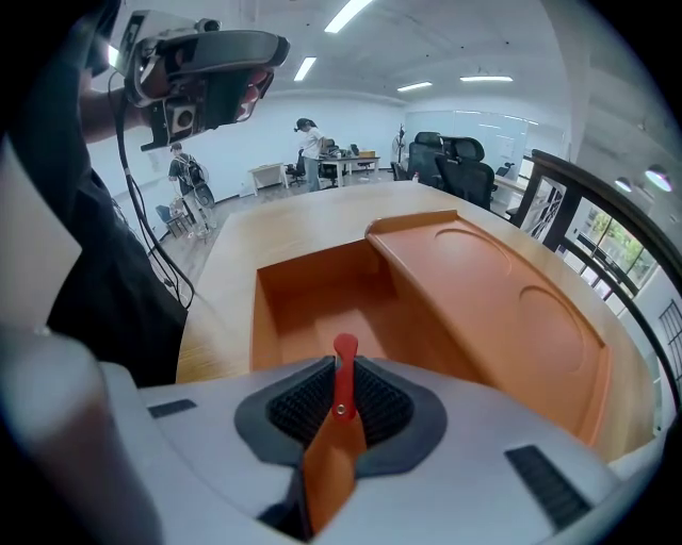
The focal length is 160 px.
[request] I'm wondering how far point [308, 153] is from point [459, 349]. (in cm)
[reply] approx. 313.9 cm
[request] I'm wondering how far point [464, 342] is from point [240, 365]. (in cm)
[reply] approx. 19.6 cm
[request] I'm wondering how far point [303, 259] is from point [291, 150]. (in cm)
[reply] approx. 517.2 cm
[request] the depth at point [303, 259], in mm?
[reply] approx. 165 mm
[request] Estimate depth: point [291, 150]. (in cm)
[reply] approx. 369.5 cm
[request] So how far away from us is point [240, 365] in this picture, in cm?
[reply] approx. 13.6 cm
